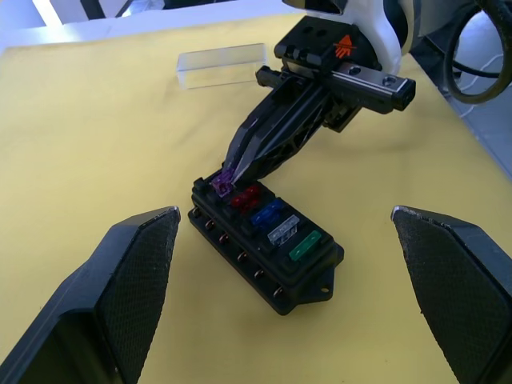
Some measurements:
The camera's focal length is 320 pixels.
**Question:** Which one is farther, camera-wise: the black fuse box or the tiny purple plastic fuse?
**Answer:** the tiny purple plastic fuse

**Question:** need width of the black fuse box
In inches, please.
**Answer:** 1.9 in

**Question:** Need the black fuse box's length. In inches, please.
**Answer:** 3.9 in

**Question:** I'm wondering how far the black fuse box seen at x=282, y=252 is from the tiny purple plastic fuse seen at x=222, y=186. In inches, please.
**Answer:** 2.1 in

